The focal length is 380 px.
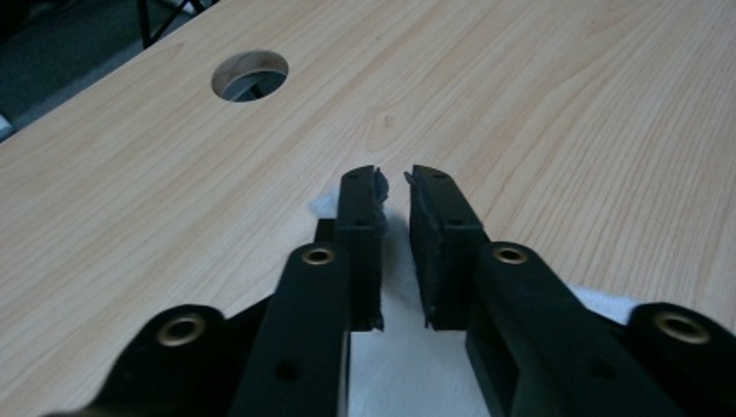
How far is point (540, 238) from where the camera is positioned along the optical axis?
168 mm

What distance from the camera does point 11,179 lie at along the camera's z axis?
0.21 m

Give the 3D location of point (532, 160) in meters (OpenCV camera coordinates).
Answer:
(0.083, -0.024, 0.191)

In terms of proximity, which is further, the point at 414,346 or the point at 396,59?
the point at 396,59

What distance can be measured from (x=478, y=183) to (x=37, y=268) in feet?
0.70

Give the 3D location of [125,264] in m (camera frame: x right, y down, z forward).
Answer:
(-0.113, 0.026, 0.174)

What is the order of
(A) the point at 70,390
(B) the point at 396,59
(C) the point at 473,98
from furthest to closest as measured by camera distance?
(B) the point at 396,59 > (C) the point at 473,98 > (A) the point at 70,390

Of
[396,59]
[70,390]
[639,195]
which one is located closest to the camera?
[70,390]

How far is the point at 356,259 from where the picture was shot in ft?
0.27

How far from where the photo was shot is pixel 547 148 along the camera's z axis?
19.4 cm

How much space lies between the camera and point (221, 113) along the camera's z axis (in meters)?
0.22

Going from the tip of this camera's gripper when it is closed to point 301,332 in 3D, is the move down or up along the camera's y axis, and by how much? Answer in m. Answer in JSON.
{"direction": "down", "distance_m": 0.016}

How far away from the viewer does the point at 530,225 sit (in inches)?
6.76

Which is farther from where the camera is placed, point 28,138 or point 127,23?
point 127,23

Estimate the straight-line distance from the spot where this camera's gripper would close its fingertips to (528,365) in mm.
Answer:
60

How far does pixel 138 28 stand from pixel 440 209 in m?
1.79

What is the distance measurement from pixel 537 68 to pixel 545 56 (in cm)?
1.4

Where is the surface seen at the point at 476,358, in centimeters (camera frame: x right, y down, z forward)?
(2.4, 3.3, 8.4)

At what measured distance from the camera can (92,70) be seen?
4.404 feet

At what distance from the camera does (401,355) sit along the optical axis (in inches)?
5.74

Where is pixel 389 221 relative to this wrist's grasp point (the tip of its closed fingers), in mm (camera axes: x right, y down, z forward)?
(0, 4, 66)

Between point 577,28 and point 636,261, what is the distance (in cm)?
16.5

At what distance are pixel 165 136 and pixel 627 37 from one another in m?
0.29

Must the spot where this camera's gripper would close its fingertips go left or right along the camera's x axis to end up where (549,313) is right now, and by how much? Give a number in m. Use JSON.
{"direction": "right", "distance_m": 0.020}

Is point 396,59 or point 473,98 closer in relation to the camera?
point 473,98

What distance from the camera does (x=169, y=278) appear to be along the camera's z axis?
16.9cm

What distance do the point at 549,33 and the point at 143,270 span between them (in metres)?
0.27
